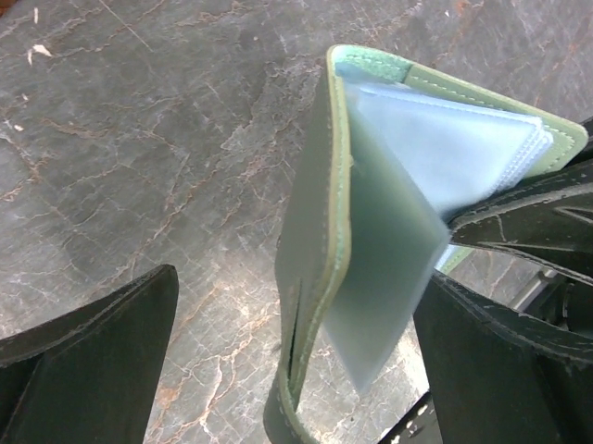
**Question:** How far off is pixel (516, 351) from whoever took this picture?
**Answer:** Somewhere near 75 mm.

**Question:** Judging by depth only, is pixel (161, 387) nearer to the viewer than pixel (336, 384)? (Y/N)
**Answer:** Y

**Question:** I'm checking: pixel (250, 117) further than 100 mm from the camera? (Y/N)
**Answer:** Y

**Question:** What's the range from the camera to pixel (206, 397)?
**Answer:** Close to 241 mm.

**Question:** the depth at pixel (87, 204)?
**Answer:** I'd estimate 212 mm.

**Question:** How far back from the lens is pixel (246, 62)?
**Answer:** About 256 mm.

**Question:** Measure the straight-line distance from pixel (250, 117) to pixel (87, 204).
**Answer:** Approximately 110 mm.

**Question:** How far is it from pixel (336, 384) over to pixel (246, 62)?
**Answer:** approx 229 mm

